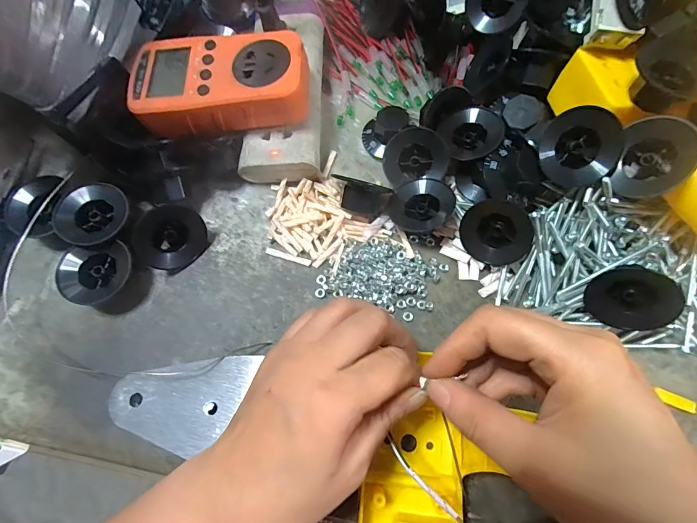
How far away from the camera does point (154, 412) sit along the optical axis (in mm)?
227

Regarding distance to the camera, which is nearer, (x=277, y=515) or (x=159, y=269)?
(x=277, y=515)

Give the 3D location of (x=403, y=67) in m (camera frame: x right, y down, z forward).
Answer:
(0.049, -0.173, 0.321)

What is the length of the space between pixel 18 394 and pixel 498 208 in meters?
0.352

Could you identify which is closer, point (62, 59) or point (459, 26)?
point (62, 59)

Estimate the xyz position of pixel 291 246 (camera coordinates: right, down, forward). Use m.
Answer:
(-0.043, -0.011, 0.275)

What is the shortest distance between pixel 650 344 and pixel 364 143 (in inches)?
10.38

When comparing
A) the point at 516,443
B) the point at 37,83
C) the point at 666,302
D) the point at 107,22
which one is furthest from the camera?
the point at 107,22

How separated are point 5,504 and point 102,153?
45.11 inches

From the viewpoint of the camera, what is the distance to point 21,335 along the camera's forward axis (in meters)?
0.253

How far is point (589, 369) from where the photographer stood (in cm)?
13.3

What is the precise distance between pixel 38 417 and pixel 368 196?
0.884ft

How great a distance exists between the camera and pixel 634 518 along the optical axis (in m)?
0.123

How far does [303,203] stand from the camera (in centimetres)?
28.0

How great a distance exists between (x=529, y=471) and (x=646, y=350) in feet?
0.619

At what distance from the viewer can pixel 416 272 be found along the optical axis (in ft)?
0.873

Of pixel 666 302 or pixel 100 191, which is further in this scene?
pixel 100 191

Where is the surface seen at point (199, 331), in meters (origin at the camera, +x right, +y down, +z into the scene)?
(-0.107, 0.051, 0.259)

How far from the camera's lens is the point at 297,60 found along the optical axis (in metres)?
0.253

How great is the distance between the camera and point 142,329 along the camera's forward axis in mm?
258

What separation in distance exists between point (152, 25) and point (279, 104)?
17.5cm

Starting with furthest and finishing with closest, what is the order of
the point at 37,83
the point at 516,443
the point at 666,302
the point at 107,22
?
the point at 107,22 → the point at 37,83 → the point at 666,302 → the point at 516,443

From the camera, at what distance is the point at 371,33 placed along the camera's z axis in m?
0.333
